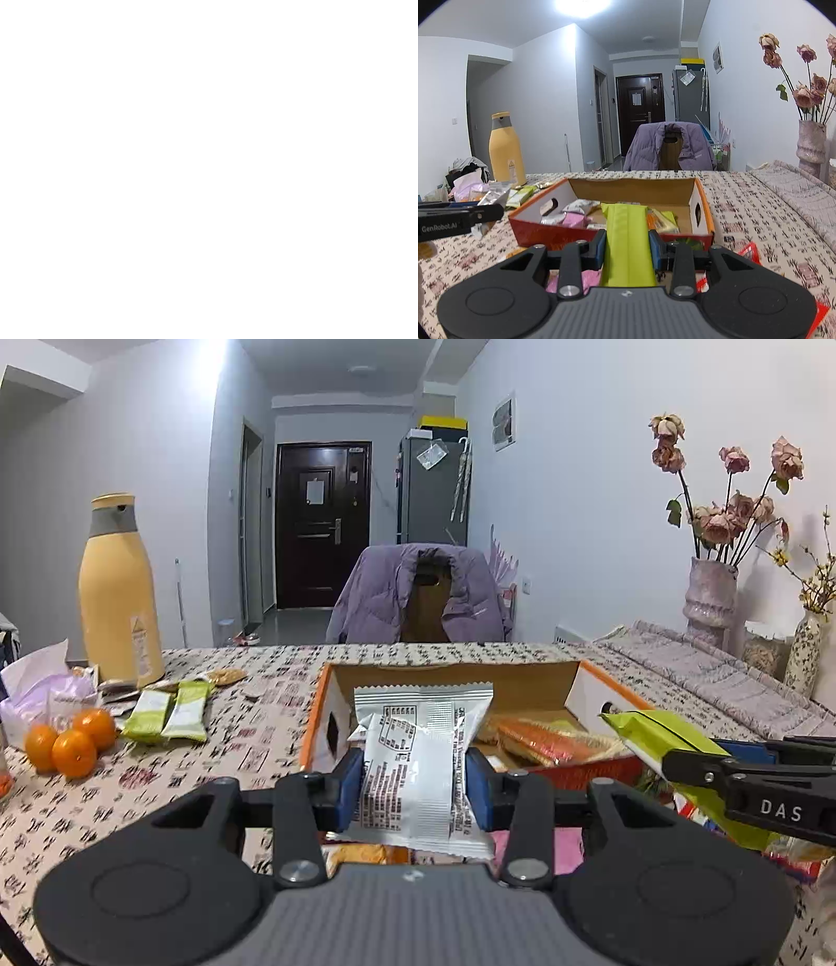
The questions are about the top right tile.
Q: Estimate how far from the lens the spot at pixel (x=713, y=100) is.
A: The spot at pixel (x=713, y=100) sits about 243.8 cm away.
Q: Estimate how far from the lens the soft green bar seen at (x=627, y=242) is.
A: The soft green bar seen at (x=627, y=242) sits about 12.1 cm away.
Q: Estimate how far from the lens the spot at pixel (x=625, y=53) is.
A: The spot at pixel (x=625, y=53) sits about 389.8 cm away.
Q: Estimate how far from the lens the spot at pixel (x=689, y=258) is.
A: The spot at pixel (x=689, y=258) sits about 7.9 cm away.
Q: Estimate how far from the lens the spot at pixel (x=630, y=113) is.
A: The spot at pixel (x=630, y=113) sits about 469.2 cm away.
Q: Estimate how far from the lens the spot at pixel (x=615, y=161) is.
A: The spot at pixel (x=615, y=161) sits about 459.3 cm away.
